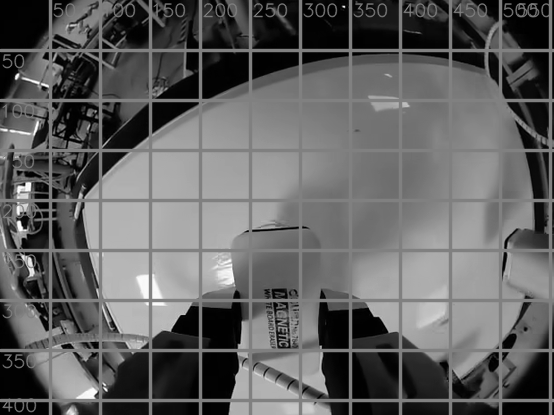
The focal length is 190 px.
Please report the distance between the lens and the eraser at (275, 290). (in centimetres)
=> Roughly 9.2 cm from the viewpoint.
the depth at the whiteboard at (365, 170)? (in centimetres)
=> Looks like 15.1 cm.
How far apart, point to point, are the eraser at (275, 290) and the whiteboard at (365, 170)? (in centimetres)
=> Just about 12.4 cm.
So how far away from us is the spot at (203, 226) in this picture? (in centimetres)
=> Somewhere near 17.8 cm.
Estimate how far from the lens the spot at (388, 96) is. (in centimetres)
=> Maybe 14.4 cm.
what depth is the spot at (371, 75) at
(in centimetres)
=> The camera is 14.6 cm from the spot at (371, 75).
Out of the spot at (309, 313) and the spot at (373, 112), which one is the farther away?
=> The spot at (373, 112) is further away.
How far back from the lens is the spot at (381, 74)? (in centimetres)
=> Depth: 14.4 cm.
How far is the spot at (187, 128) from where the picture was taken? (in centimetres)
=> Estimated at 18.3 cm.
